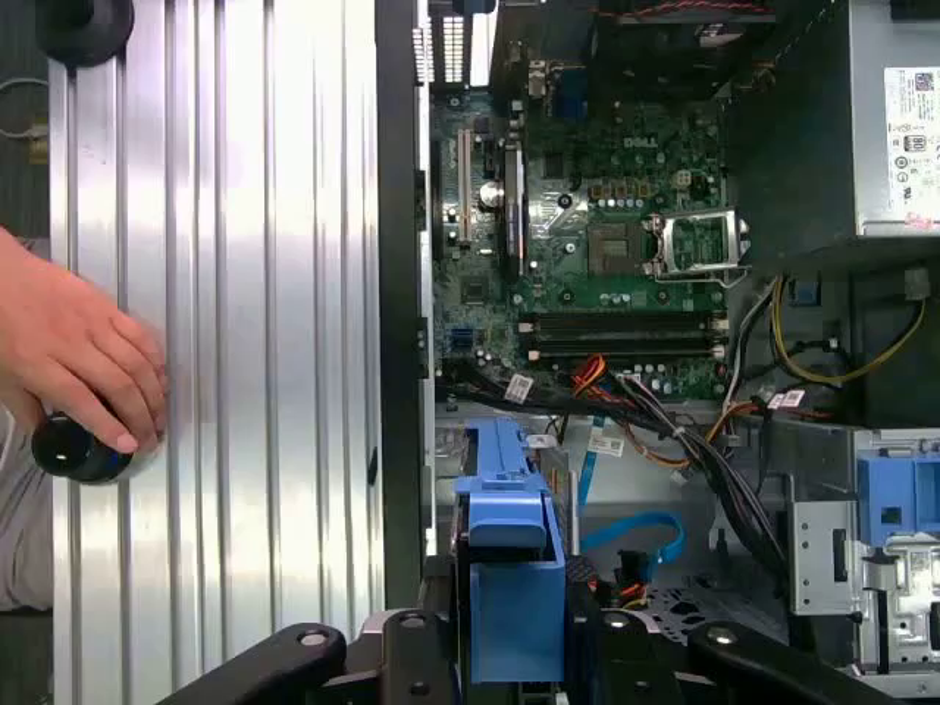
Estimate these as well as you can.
To grasp the black knob at (74, 448), the gripper must open about 3.4 centimeters.
From the lens, the black knob at (74, 448) is about 40.8 centimeters away.
End to end, the black knob at (74, 448) spans about 6.2 centimeters.
